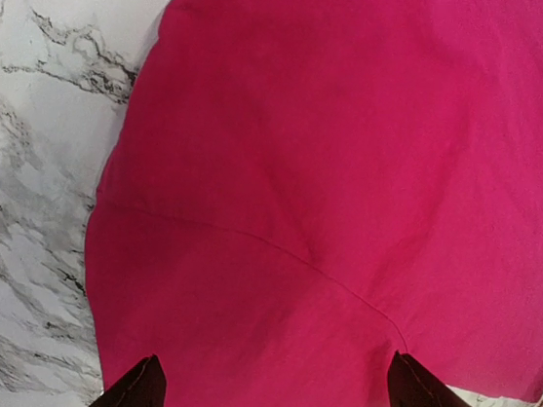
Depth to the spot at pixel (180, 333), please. 13.5 cm
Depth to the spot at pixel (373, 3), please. 11.9 cm
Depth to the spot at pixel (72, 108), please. 10.4 cm
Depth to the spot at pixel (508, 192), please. 17.6 cm
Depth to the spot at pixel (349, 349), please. 16.6 cm
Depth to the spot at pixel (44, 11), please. 9.1 cm
